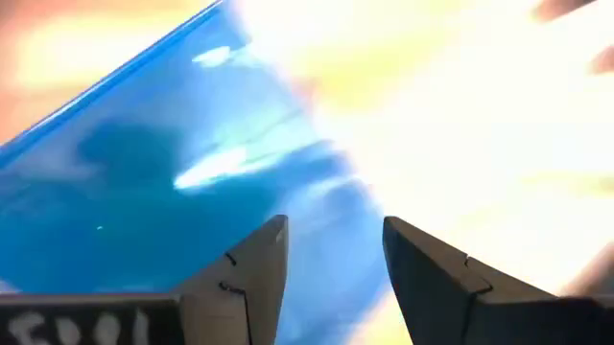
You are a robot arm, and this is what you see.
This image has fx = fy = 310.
Point (x=174, y=124) lies at roughly 140 millimeters from the camera.
Between point (x=338, y=99) and point (x=233, y=161), the nearer to the camera turns out to be point (x=233, y=161).
The camera is separated from point (x=114, y=251) by 133 millimeters.
Looking through the camera, point (x=503, y=92) is about 250 millimeters away.
